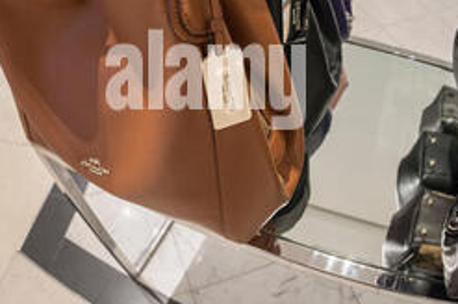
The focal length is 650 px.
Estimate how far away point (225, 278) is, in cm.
150.1
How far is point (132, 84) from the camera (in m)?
0.803
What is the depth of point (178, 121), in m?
0.785
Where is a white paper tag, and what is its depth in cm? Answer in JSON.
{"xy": [227, 86], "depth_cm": 75.2}
